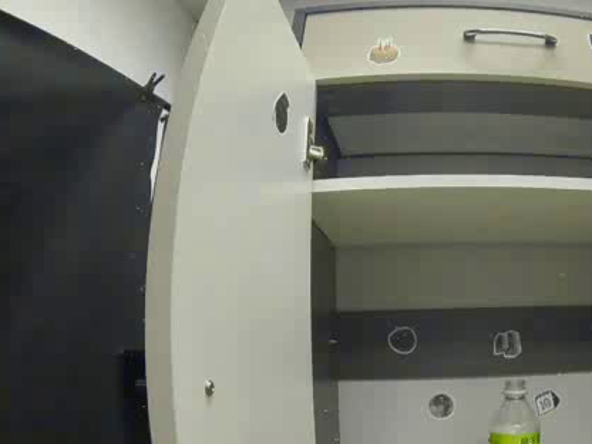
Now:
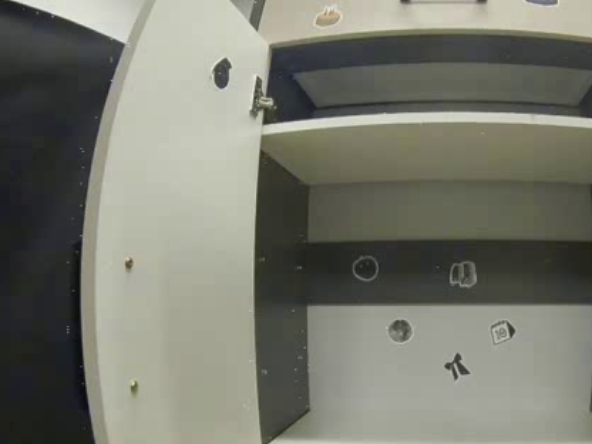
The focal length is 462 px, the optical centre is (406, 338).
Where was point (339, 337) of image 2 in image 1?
[374, 415]
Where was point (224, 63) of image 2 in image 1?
[283, 99]
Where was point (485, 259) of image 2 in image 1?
[530, 327]
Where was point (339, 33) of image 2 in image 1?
[396, 73]
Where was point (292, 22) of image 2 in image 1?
[340, 55]
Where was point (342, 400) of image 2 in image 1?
out of view
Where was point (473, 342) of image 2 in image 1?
[518, 413]
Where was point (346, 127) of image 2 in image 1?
[415, 186]
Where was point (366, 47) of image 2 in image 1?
[423, 91]
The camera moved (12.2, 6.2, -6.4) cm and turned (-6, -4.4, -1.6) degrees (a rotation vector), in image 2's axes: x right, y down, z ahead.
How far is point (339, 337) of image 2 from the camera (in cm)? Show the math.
In image 1: (374, 415)
Lens distortion: too large to triangulate
Depth ≈ 80.2 cm
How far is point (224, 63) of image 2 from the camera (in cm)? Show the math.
In image 1: (283, 99)
Lens distortion: too large to triangulate
Depth ≈ 38.4 cm
